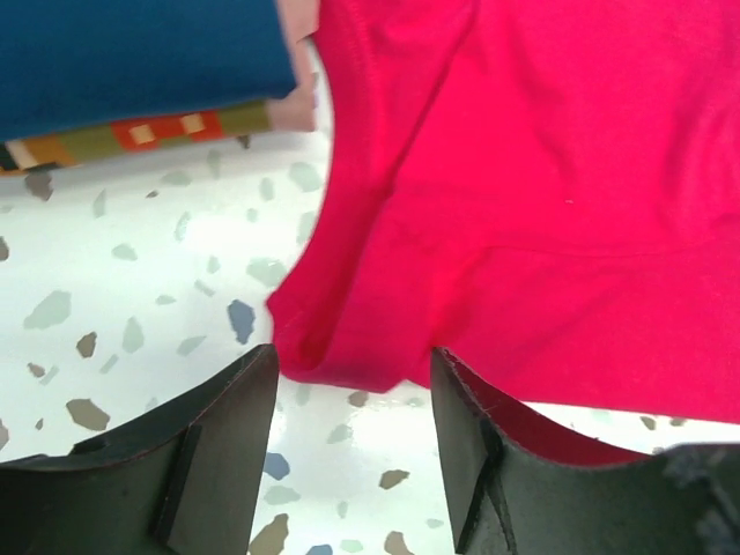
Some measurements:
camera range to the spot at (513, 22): 23.5 cm
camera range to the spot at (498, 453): 7.2 cm
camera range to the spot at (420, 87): 22.6 cm
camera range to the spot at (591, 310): 23.7 cm
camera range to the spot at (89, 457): 6.4 cm
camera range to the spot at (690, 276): 24.3 cm
